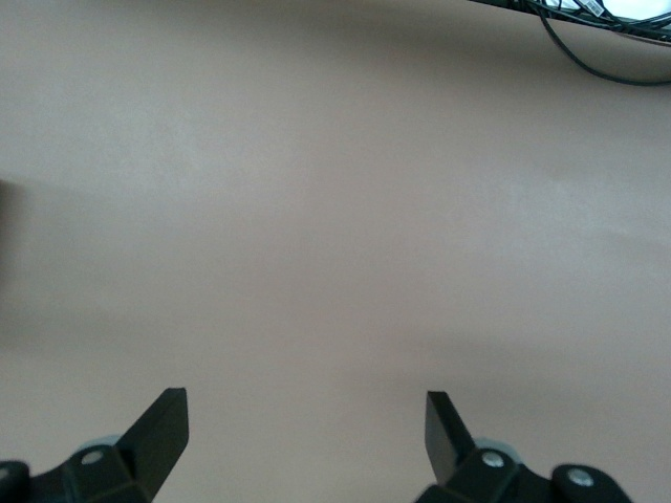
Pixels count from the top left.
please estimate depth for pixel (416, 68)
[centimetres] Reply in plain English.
About 58.2 centimeters from the camera.
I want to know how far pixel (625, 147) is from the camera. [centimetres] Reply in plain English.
59.4 centimeters from the camera.
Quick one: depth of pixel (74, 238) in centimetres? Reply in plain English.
It's roughly 58.2 centimeters from the lens.
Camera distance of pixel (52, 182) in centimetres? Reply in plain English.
The camera is 57.7 centimeters from pixel (52, 182).
